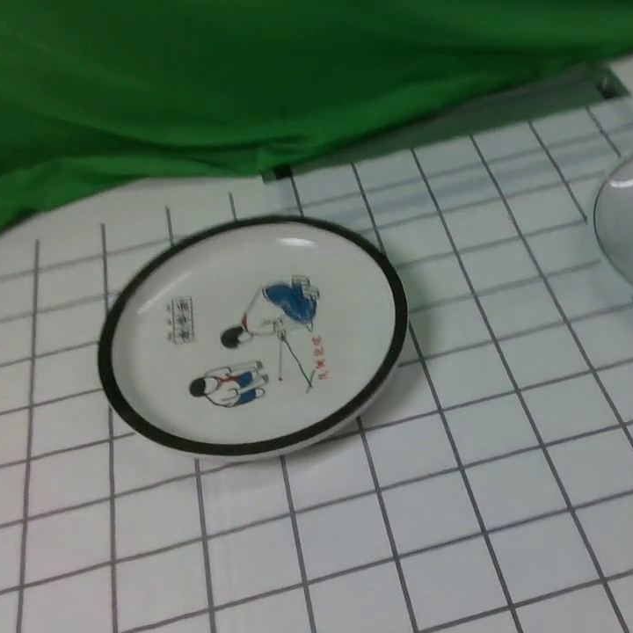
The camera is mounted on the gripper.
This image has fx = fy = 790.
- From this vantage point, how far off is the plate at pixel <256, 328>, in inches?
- 20.1 inches
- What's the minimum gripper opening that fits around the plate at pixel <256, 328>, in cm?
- 18.8 centimeters
